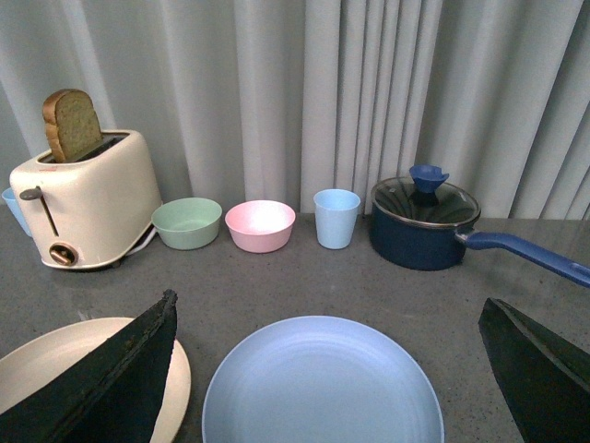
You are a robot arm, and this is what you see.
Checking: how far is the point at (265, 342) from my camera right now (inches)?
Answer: 16.5
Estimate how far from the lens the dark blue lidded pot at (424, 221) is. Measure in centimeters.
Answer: 52.6
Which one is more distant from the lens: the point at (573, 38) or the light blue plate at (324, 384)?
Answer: point at (573, 38)
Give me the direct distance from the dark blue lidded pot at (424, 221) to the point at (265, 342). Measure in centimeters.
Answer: 28.0
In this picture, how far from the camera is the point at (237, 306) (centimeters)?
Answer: 49.5
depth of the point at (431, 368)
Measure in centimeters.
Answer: 41.3
